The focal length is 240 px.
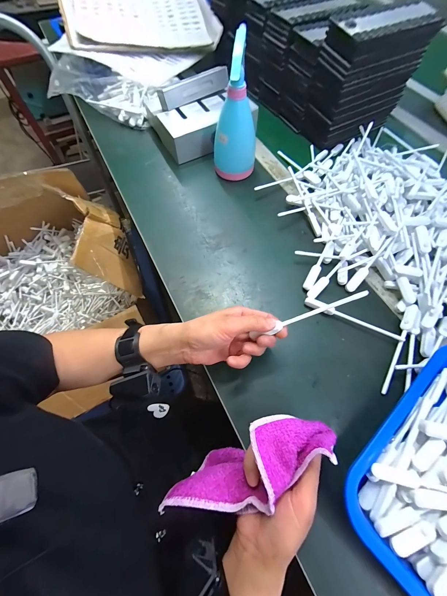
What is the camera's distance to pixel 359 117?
52.6 centimetres

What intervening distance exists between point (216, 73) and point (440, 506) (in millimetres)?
776

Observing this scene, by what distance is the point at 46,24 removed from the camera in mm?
800

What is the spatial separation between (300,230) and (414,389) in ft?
0.98

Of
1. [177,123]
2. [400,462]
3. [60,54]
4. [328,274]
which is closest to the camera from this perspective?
[400,462]

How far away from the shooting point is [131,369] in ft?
1.05

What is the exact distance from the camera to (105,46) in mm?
567

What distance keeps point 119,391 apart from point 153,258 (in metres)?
0.25

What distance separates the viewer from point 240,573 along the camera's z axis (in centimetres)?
23.7

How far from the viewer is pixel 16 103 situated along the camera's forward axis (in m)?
1.02

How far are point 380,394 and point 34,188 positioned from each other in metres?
0.83

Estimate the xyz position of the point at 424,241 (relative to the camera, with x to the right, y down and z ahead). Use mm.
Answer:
(316, -88, 382)

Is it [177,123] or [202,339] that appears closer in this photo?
[202,339]

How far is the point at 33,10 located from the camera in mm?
852

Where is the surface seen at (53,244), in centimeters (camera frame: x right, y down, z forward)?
(-50.7, -16.0, 72.6)

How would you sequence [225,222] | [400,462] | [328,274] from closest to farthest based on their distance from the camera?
[400,462] → [328,274] → [225,222]

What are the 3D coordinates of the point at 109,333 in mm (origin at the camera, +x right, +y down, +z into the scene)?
(-156, 48, 334)

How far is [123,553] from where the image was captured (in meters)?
0.22

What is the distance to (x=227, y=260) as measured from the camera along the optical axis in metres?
0.42

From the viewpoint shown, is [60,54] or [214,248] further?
[60,54]

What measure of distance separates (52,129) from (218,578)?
4.969 feet

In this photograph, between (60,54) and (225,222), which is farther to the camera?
(60,54)

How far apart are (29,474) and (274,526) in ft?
0.71
